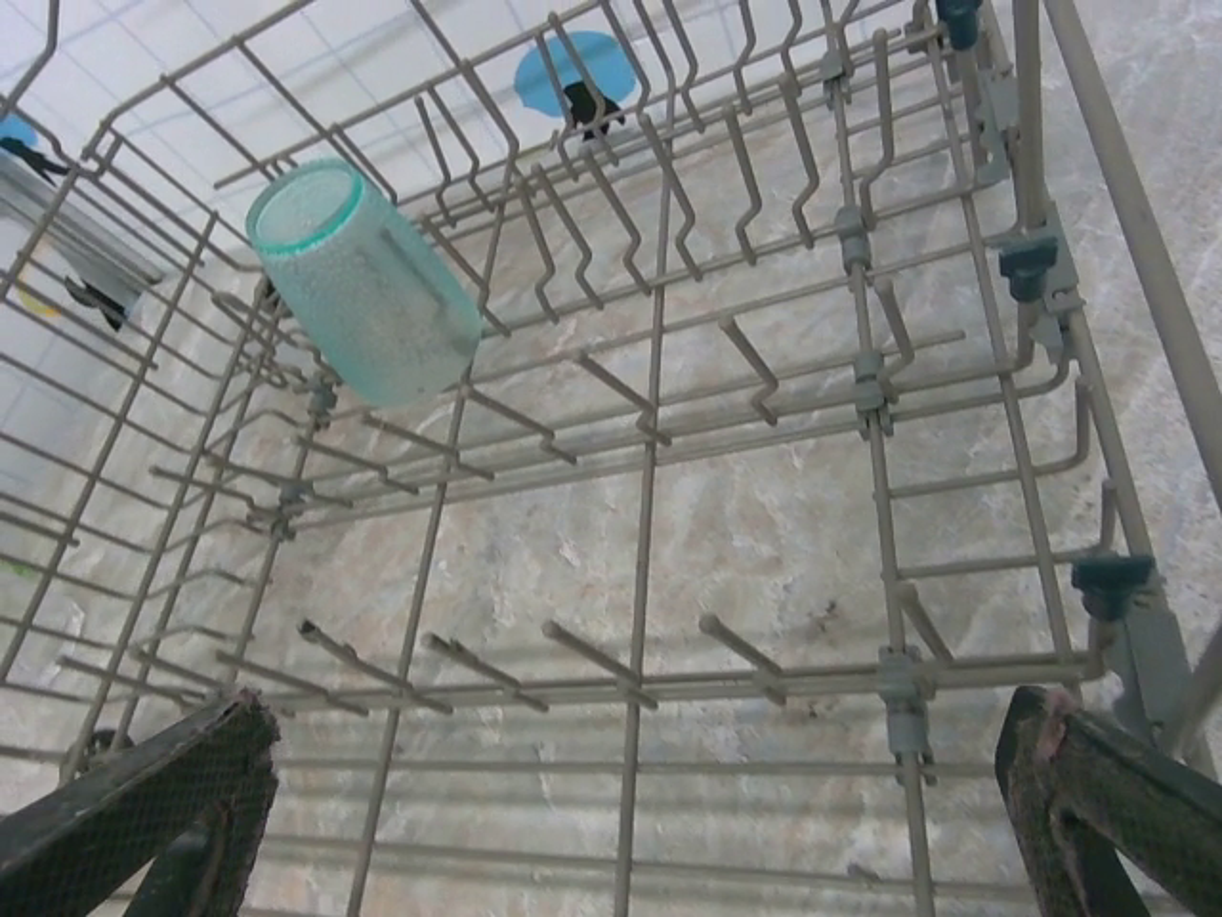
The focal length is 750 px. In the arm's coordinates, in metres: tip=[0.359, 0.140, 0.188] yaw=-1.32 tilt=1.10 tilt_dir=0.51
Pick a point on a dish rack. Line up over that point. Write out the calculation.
Dish rack: at (604, 629)
Going straight down, the gripper lands at: (899, 857)
Gap right in the image ~ -0.104 m
Gap up in the image ~ 0.091 m
Image right, in the arm's axes = (cos(yaw), sin(yaw)) = (cos(-1.32), sin(-1.32)) = (0.248, -0.969)
Image up, in the arm's axes = (-sin(yaw), cos(yaw)) = (0.969, 0.248)
Move = gap right * image right + gap up * image up = -0.104 * (0.248, -0.969) + 0.091 * (0.969, 0.248) = (0.062, 0.123) m
Target = tip + move = (0.359, 0.140) + (0.062, 0.123) = (0.421, 0.263) m
Distance to move = sqrt(0.062**2 + 0.123**2) = 0.138 m
Lined up already (within 0.02 m)? 0.138 >= 0.02, so no
